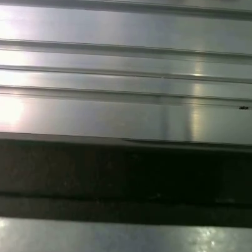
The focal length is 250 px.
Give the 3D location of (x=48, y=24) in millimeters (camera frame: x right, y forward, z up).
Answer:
(-67, 210, 88)

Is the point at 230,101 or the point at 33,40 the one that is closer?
the point at 33,40

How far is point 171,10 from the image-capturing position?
220 millimetres

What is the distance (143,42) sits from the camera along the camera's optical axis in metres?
0.22

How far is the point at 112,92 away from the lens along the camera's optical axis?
222 mm

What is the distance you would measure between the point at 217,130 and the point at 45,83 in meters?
0.16

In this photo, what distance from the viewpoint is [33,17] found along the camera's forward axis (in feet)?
0.69

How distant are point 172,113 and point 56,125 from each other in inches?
4.13

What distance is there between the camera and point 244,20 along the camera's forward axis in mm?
227

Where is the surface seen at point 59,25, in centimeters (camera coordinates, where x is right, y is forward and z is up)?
(-5.7, 21.1, 8.7)

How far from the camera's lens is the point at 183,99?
0.23 metres

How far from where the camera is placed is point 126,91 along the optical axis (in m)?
0.22

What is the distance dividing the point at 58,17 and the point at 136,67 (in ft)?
0.26

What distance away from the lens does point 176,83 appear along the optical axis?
0.22 metres

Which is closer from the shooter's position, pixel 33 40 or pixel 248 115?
pixel 33 40

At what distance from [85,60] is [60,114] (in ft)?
0.17

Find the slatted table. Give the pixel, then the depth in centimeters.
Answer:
[115, 65], 21.9 centimeters
